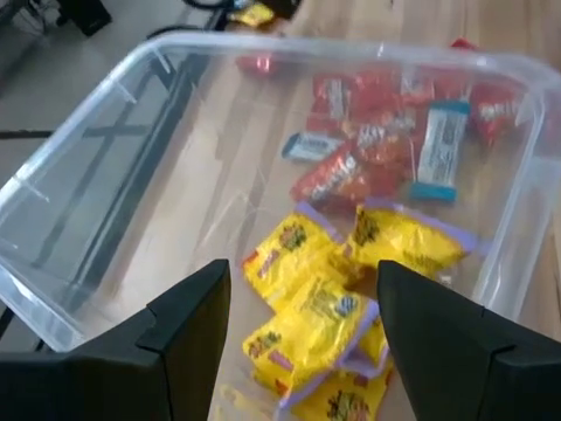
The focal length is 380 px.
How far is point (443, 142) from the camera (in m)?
0.304
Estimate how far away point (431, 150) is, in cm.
30.3
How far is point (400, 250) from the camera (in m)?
0.231
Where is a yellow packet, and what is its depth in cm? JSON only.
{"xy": [298, 346], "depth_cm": 22.3}
